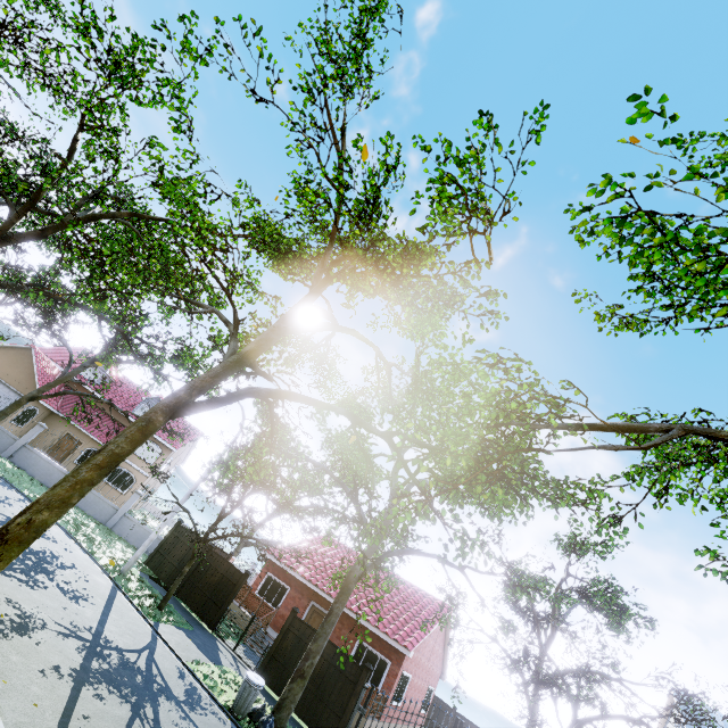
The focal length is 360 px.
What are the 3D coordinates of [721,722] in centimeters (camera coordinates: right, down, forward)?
(1829, 1835, 1861)

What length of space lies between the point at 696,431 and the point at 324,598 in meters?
20.8

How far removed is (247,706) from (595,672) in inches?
870

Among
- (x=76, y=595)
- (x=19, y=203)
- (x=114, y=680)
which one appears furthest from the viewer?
(x=19, y=203)

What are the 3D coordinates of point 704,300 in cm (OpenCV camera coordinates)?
(692, -128, 739)

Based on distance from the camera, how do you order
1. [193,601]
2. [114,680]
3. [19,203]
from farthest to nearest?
[193,601], [19,203], [114,680]

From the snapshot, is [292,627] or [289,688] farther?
[292,627]

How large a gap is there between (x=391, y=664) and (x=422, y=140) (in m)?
21.8

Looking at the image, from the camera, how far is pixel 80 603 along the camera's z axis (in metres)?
10.7

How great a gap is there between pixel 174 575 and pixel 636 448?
2093 cm

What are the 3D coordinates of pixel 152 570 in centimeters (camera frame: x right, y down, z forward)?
(-1099, 1075, 1895)

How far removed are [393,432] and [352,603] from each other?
52.5 ft

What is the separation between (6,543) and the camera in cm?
608

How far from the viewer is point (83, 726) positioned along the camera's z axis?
6395 mm

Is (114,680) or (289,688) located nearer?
(114,680)

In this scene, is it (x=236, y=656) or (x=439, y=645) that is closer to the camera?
(x=236, y=656)

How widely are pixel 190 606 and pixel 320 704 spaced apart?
7666 millimetres

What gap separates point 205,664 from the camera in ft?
40.9

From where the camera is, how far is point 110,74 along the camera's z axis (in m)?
10.7

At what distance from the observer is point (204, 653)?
43.5 feet

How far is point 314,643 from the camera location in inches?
480

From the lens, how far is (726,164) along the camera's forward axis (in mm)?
6637

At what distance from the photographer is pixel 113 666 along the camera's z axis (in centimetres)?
876
